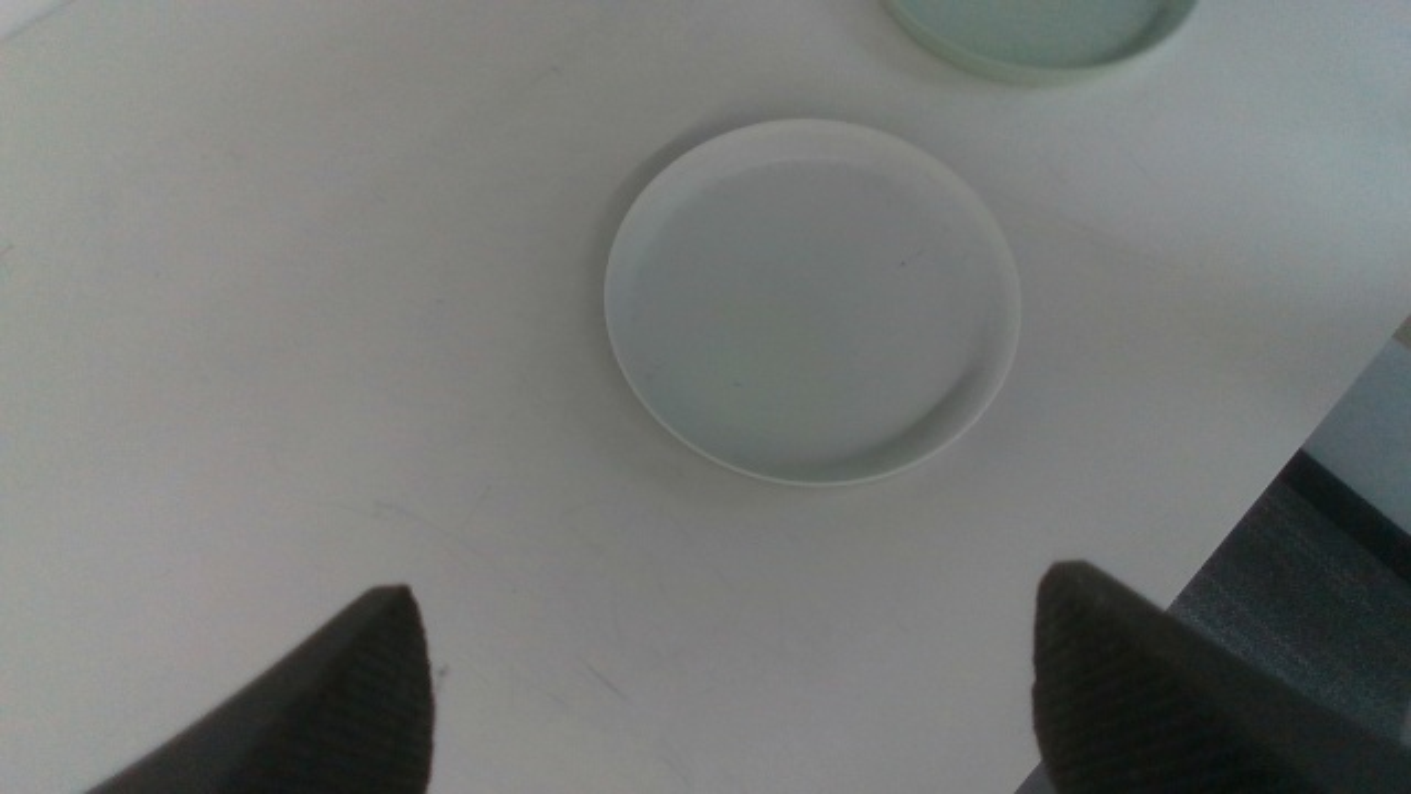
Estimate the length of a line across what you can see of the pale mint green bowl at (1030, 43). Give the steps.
Physical size ≈ 13.3 cm
Opposite edges: (918, 41), (1162, 41)
Size in pixels = 1162 - 918 = 244 px
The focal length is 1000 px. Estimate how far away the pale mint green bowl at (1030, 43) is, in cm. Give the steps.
Depth = focal length · physical size / size in pixels = 1000 · 13.3 / 244 = 54.5 cm
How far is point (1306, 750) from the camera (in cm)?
7.5
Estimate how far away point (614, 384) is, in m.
0.459
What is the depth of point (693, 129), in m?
0.528
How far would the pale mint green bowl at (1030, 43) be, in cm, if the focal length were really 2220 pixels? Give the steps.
Depth = focal length · physical size / size in pixels = 2220 · 13.3 / 244 = 121.0 cm
